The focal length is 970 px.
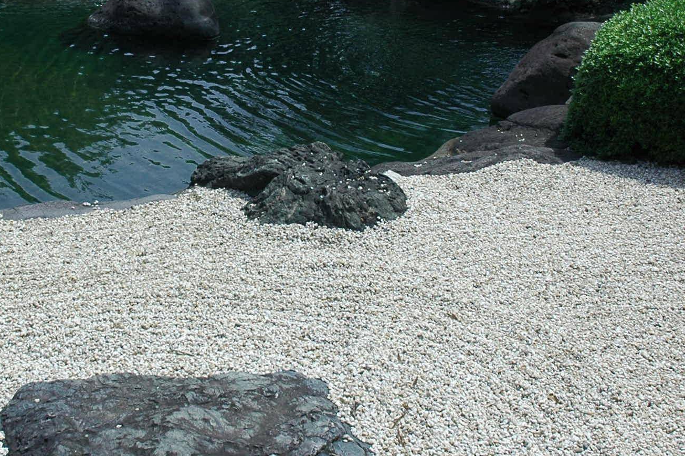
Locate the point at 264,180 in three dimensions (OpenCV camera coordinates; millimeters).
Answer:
(-495, -297, 6034)

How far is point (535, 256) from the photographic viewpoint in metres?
5.35

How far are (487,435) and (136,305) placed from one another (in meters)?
1.77

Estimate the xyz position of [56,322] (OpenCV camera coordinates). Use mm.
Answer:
(-1344, 447, 4478)

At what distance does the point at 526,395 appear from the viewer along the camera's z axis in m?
4.13

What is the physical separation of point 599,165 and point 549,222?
1.11 m

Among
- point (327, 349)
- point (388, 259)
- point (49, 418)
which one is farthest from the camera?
point (388, 259)

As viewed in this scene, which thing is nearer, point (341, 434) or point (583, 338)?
point (341, 434)

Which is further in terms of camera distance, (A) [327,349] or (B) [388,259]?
(B) [388,259]

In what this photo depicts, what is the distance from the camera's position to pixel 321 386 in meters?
3.93

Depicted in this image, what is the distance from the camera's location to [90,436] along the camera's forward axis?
3353 mm

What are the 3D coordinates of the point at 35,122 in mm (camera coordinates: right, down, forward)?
(-2593, -883, 7889)

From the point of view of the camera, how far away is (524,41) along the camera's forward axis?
10.7 m

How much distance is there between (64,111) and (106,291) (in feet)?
12.6

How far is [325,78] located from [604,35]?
3.06 meters

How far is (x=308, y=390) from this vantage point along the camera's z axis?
384 centimetres

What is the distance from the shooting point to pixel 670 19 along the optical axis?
6846mm

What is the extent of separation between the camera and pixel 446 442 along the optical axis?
12.5 ft

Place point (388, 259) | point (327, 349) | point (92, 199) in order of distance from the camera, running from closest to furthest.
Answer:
1. point (327, 349)
2. point (388, 259)
3. point (92, 199)

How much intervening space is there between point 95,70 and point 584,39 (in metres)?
4.54

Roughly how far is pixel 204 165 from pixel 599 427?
318 cm

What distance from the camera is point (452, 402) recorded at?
407 centimetres

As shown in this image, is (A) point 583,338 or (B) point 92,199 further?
(B) point 92,199
